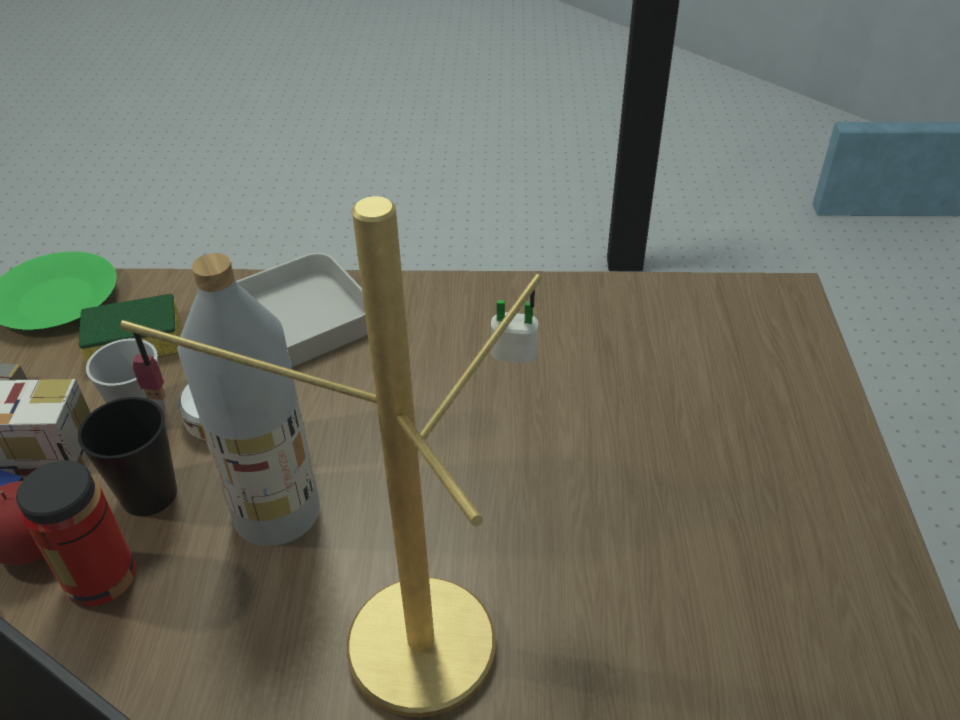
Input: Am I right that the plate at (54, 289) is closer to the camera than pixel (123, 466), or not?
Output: Nope.
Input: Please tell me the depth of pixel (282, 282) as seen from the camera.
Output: 47.0 inches.
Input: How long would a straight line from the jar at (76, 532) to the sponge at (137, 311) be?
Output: 15.5 inches.
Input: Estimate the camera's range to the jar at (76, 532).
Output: 30.5 inches.
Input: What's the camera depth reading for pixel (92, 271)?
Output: 47.5 inches.
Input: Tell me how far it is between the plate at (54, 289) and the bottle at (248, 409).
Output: 22.6 inches.
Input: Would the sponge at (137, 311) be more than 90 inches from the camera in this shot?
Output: Nope.
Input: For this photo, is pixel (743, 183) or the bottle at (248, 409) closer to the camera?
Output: The bottle at (248, 409).
